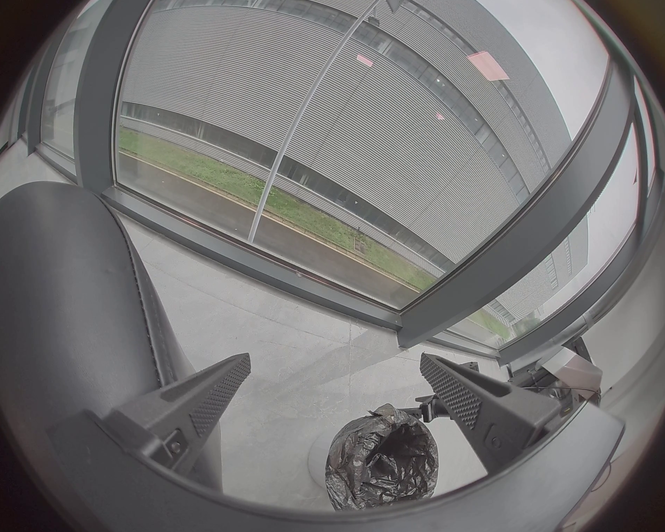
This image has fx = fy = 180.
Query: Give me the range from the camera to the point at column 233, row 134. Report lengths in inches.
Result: Estimated at 12.8 inches.
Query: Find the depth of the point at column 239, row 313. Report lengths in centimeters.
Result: 43.6 centimeters or so.
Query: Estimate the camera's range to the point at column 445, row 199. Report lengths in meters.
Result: The depth is 0.421 meters.
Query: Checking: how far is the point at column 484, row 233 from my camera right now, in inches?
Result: Maybe 18.6 inches.
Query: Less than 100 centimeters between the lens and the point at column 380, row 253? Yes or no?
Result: Yes
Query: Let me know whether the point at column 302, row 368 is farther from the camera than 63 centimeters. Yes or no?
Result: No
